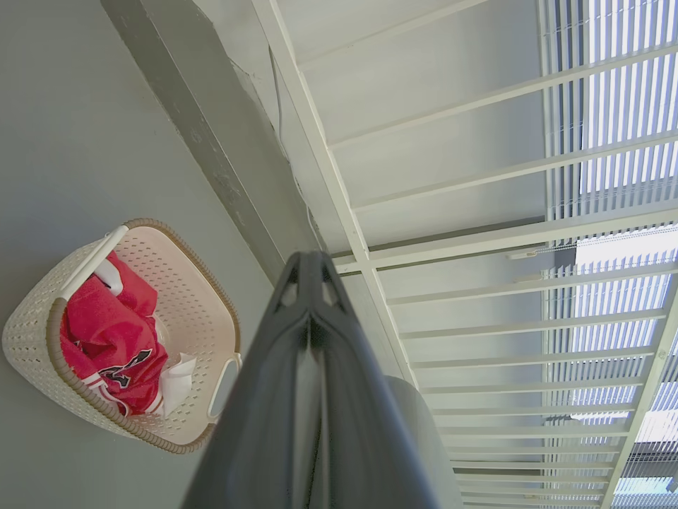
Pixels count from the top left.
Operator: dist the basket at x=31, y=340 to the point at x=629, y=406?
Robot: ~175.8cm.
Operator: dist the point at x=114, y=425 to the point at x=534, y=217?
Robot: ~117.2cm.
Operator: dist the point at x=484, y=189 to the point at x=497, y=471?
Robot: ~139.7cm.
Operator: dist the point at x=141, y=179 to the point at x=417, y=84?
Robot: ~77.1cm.
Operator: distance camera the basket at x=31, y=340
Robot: ~31.2cm.
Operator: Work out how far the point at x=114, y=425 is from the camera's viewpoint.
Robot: ~34.9cm.
